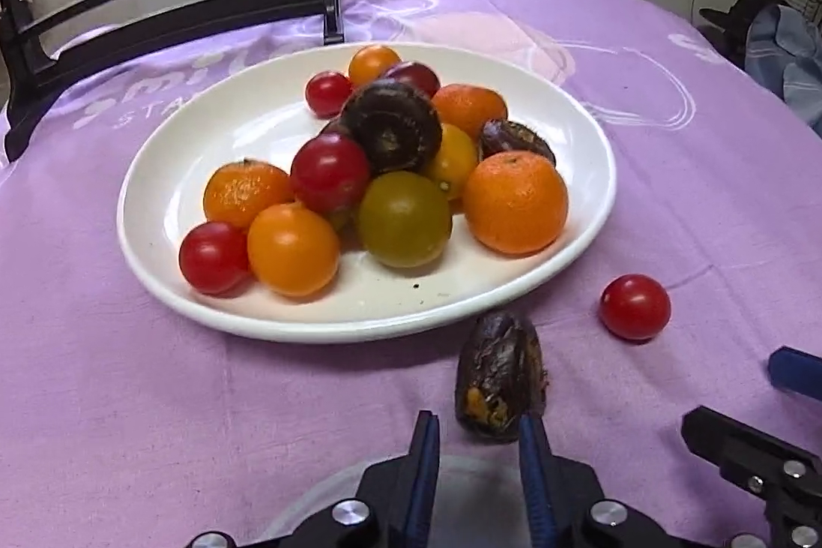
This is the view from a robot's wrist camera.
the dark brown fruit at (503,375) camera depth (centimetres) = 14.1
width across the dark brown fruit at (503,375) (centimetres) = 3.0
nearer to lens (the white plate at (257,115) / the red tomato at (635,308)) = red tomato
